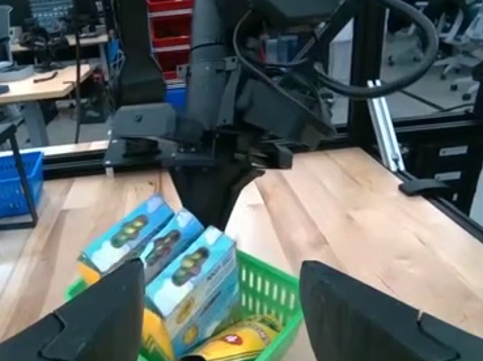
For the jaws to reach the green basket near (268, 285), they need to travel five centimetres right, ten centimetres down and seventeen centimetres forward.
